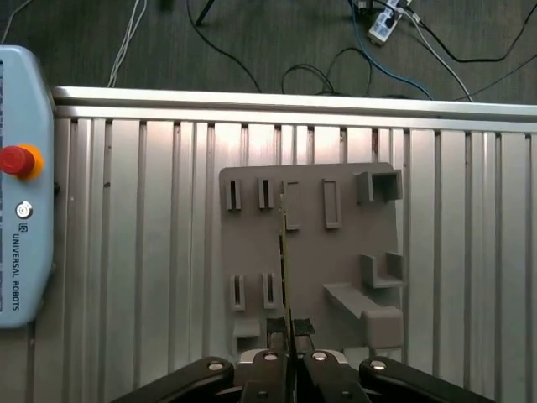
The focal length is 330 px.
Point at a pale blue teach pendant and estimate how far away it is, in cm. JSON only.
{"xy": [22, 185], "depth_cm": 34.2}
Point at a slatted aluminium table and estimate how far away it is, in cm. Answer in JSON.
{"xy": [151, 252], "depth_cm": 38.6}
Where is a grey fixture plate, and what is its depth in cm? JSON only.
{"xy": [352, 243], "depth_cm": 39.2}
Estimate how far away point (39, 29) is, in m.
1.214
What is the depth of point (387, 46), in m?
1.279
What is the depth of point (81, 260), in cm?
38.1
